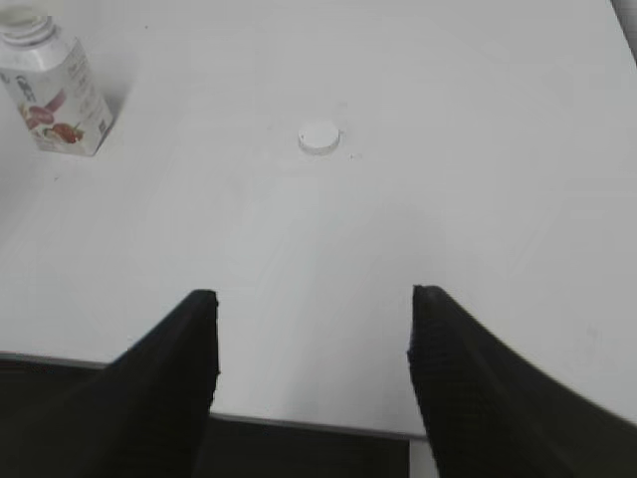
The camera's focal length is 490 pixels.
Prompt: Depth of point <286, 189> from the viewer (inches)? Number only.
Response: 17.1

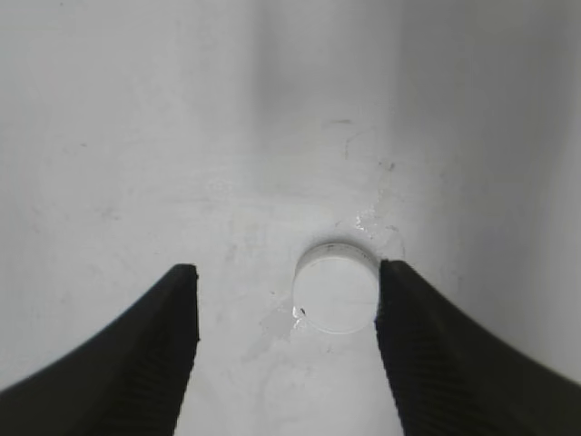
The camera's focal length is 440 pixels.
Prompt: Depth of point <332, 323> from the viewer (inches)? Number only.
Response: 7.5

